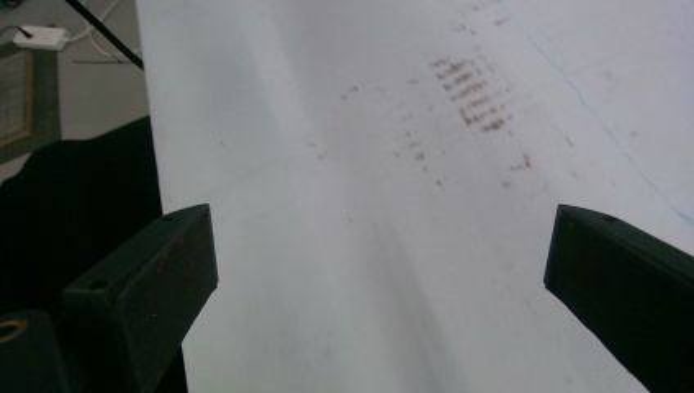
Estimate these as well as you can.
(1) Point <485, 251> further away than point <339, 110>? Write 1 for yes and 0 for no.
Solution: 0
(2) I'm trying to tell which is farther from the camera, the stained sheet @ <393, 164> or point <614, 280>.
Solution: stained sheet @ <393, 164>
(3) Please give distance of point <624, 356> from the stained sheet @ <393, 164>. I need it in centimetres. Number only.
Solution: 18.1
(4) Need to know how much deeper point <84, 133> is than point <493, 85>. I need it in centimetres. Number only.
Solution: 99.6
